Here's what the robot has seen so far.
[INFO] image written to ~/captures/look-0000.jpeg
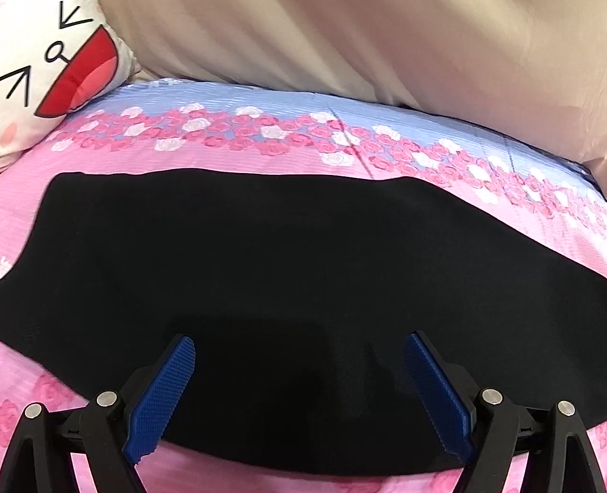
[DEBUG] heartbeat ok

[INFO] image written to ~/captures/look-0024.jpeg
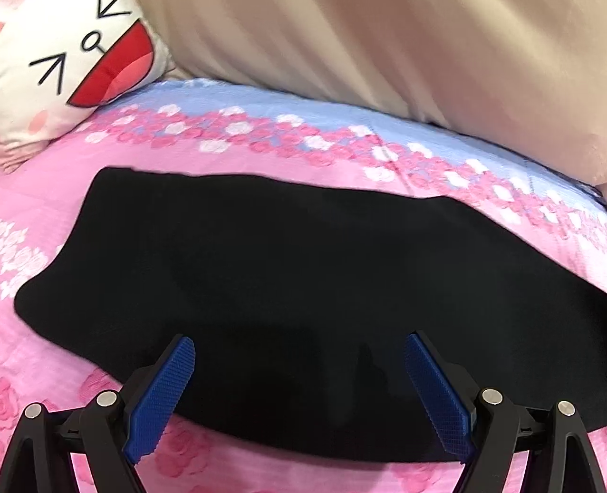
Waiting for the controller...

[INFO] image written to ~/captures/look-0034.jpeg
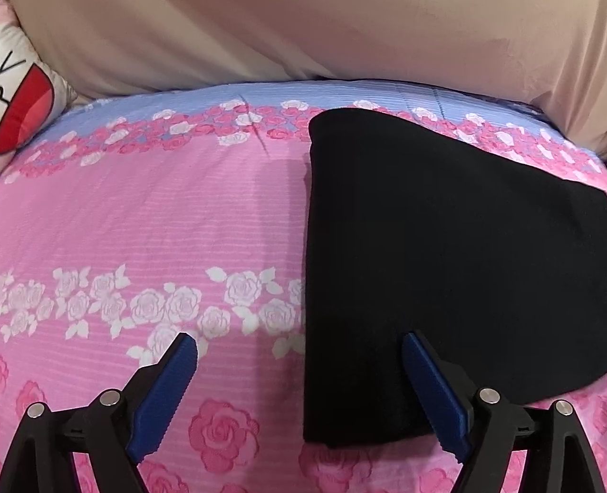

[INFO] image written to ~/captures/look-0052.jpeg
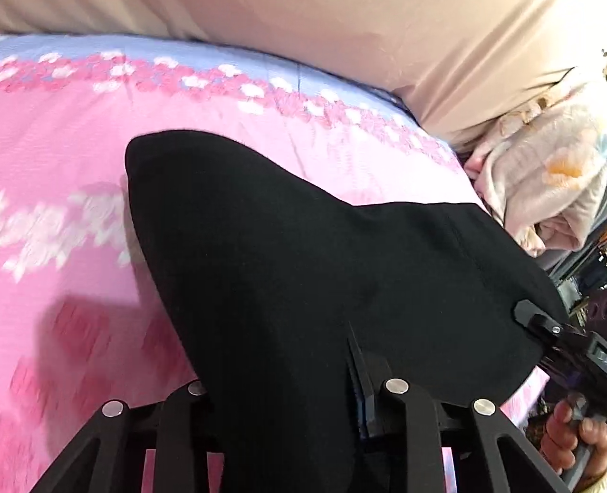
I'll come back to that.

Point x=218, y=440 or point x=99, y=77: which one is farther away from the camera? Point x=99, y=77.
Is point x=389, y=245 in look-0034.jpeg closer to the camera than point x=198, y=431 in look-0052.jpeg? No.
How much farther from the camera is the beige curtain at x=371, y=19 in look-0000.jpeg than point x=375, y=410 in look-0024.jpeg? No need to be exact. 0.15 m.
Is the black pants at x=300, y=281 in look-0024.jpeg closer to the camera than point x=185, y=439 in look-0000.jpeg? No.
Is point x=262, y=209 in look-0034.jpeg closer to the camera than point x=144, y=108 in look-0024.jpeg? Yes.
